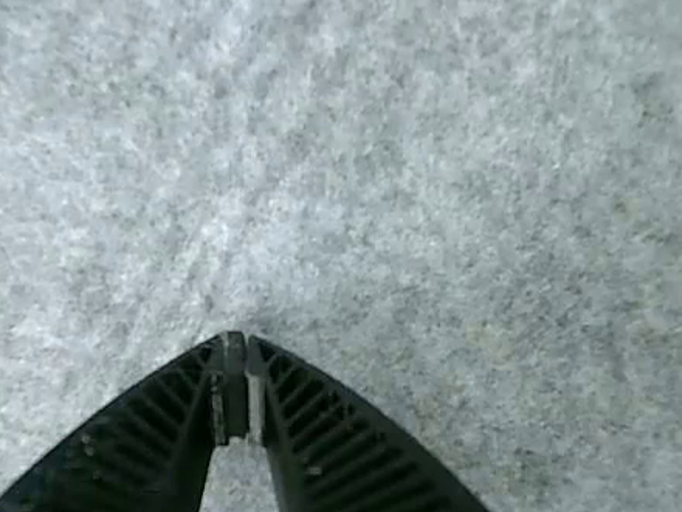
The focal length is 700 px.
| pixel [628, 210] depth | 0.126 metres |
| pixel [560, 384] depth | 0.131 metres |
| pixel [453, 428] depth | 0.131 metres |
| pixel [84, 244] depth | 0.123 metres |
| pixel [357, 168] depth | 0.122 metres |
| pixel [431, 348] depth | 0.128 metres |
